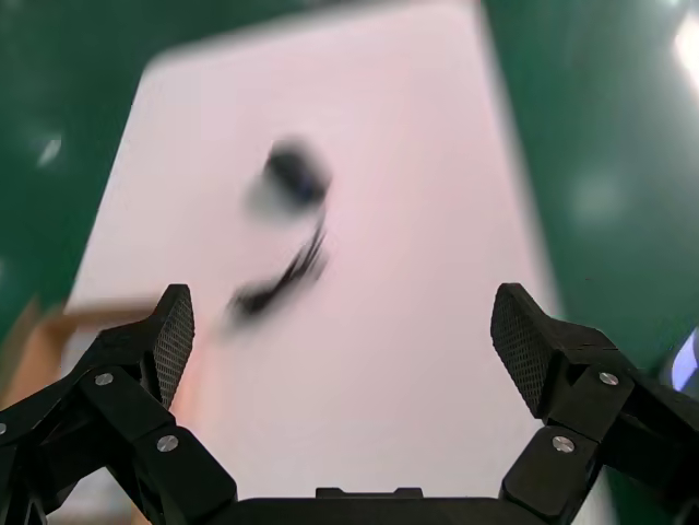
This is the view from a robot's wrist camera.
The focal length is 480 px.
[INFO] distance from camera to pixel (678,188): 0.44 m
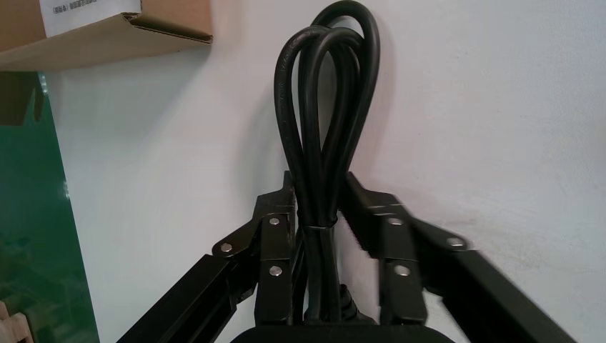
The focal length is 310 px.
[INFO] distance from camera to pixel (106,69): 0.24 m
